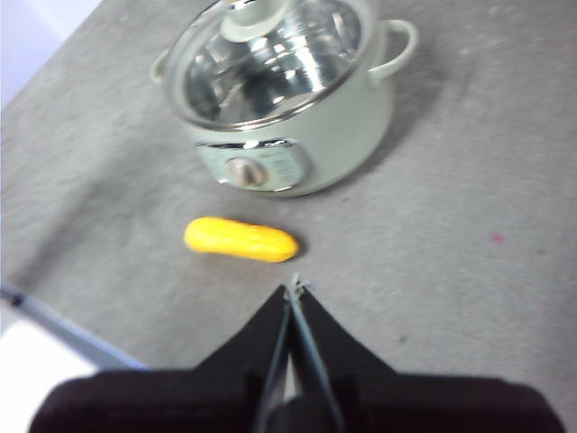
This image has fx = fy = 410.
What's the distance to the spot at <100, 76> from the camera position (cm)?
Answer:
75.4 centimetres
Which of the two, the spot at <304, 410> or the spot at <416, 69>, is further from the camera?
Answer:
the spot at <416, 69>
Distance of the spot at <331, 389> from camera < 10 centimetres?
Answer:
yes
